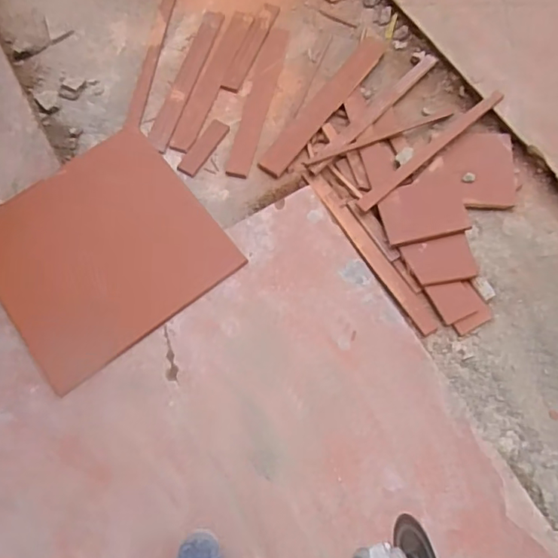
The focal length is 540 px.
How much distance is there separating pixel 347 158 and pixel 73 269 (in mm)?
726

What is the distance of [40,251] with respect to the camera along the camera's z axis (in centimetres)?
128.0

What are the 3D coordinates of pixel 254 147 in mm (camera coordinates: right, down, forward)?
(-64, -351, 1426)

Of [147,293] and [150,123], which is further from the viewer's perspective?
[150,123]

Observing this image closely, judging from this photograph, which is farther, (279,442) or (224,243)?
(224,243)

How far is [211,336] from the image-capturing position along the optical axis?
1.180 meters

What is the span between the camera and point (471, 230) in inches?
51.04

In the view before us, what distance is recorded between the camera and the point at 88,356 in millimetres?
1173

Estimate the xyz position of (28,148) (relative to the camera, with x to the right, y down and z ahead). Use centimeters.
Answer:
(-65.6, -34.1, 139.8)

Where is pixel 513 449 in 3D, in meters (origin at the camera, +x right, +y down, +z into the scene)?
(0.481, 0.350, 1.102)

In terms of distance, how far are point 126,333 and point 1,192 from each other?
522 mm

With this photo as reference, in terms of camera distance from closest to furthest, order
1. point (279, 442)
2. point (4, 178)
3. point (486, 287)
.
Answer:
point (279, 442) → point (486, 287) → point (4, 178)

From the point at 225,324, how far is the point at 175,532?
42.4 cm

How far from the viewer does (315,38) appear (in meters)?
1.583

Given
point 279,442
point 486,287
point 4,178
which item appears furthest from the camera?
point 4,178

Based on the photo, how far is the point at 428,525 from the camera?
1018mm

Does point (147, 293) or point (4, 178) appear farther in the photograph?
point (4, 178)

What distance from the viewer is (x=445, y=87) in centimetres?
145.8

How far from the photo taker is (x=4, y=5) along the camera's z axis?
1711mm

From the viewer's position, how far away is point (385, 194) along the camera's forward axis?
1.301 metres

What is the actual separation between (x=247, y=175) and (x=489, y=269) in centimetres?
64.4

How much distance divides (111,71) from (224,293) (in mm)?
817

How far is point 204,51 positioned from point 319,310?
0.899 meters
